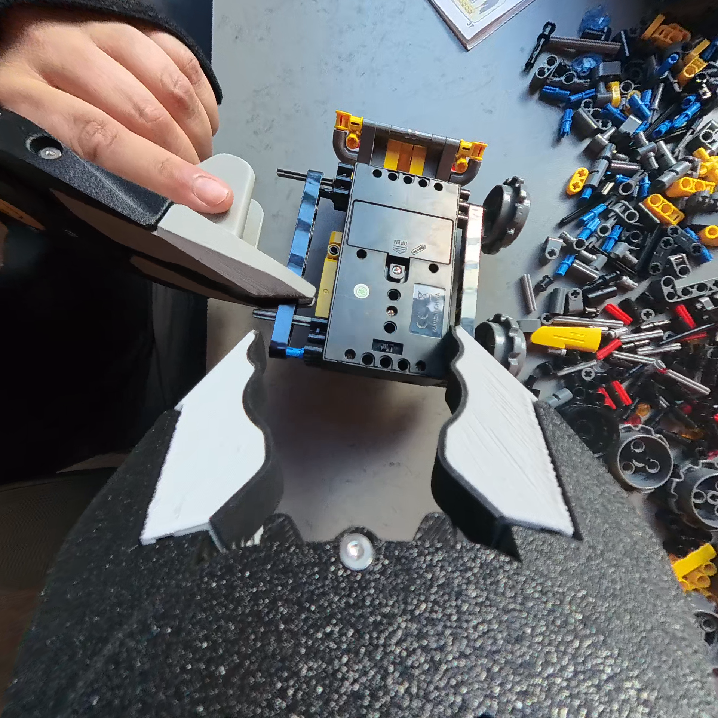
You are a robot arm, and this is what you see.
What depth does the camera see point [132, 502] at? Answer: 6.2 cm
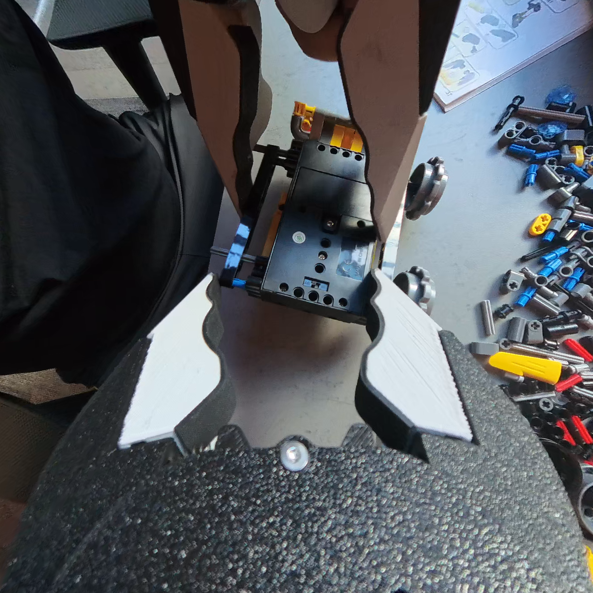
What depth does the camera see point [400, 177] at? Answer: 11.3 cm
